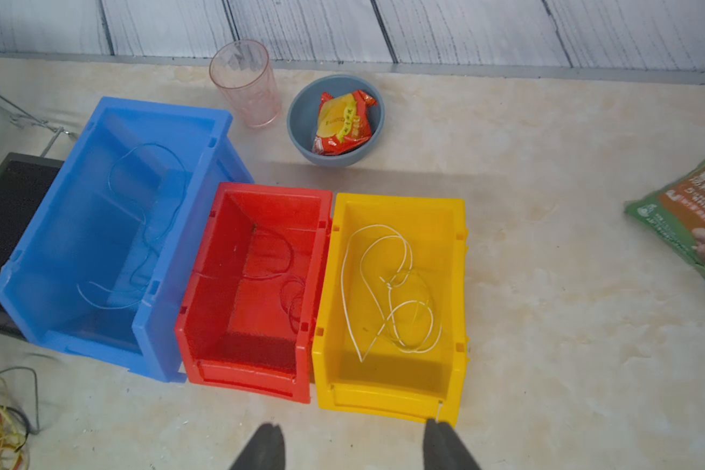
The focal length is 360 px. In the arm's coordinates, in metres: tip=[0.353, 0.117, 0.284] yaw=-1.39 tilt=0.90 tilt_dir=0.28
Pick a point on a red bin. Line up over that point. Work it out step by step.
Red bin: pixel (247, 377)
Going straight down, the gripper lands at: (391, 412)
Gap right in the image ≈ -0.129 m
Gap up in the image ≈ 0.026 m
Image right, in the arm's axes = (cos(yaw), sin(yaw)) = (cos(-1.39), sin(-1.39)) = (0.180, -0.984)
Image up, in the arm's axes = (-sin(yaw), cos(yaw)) = (0.984, 0.180)
Move = gap right * image right + gap up * image up = -0.129 * (0.180, -0.984) + 0.026 * (0.984, 0.180) = (0.002, 0.132) m
Goal = tip + move = (0.353, 0.117) + (0.002, 0.132) = (0.355, 0.249) m
Distance to move = sqrt(0.002^2 + 0.132^2) = 0.132 m
Already lined up (within 0.02 m)? 0.132 >= 0.02, so no
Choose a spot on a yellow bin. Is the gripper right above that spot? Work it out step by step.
Yellow bin: pixel (382, 400)
Going straight down, the gripper lands at: (391, 412)
Gap right in the image ≈ -0.008 m
Gap up in the image ≈ 0.009 m
Image right, in the arm's axes = (cos(yaw), sin(yaw)) = (cos(-1.39), sin(-1.39)) = (0.180, -0.984)
Image up, in the arm's axes = (-sin(yaw), cos(yaw)) = (0.984, 0.180)
Move = gap right * image right + gap up * image up = -0.008 * (0.180, -0.984) + 0.009 * (0.984, 0.180) = (0.007, 0.009) m
Goal = tip + move = (0.353, 0.117) + (0.007, 0.009) = (0.360, 0.126) m
Distance to move = sqrt(0.007^2 + 0.009^2) = 0.011 m
Lined up (within 0.02 m)? 0.011 < 0.02, so yes
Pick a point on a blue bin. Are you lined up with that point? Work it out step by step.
Blue bin: pixel (90, 343)
Going straight down, the gripper lands at: (391, 412)
Gap right in the image ≈ -0.281 m
Gap up in the image ≈ 0.052 m
Image right, in the arm's axes = (cos(yaw), sin(yaw)) = (cos(-1.39), sin(-1.39)) = (0.180, -0.984)
Image up, in the arm's axes = (-sin(yaw), cos(yaw)) = (0.984, 0.180)
Move = gap right * image right + gap up * image up = -0.281 * (0.180, -0.984) + 0.052 * (0.984, 0.180) = (0.001, 0.286) m
Goal = tip + move = (0.353, 0.117) + (0.001, 0.286) = (0.354, 0.403) m
Distance to move = sqrt(0.001^2 + 0.286^2) = 0.286 m
Lined up (within 0.02 m)? 0.286 >= 0.02, so no
